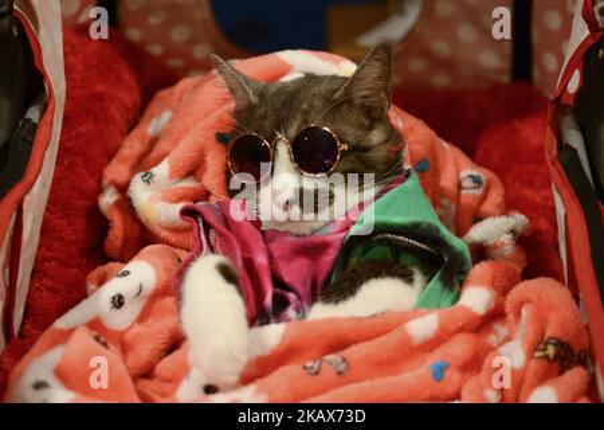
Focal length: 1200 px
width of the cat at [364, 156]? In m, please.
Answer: 0.16
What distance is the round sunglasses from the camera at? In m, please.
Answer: 0.78
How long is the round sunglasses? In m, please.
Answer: 0.08
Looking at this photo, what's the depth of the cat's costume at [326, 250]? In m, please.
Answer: 0.79
